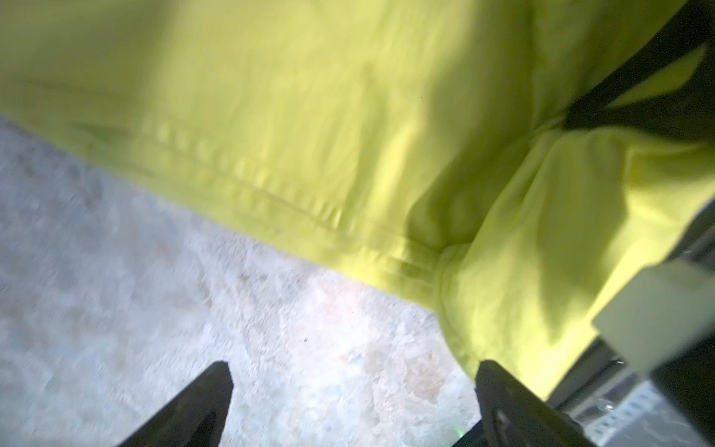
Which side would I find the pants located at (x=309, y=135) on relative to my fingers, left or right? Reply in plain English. The lateral correction needed for the pants located at (x=309, y=135) is to the left.
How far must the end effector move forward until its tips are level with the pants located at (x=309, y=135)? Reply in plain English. The pants located at (x=309, y=135) lies ahead of the gripper tips, along the gripper axis, by 8.2cm.
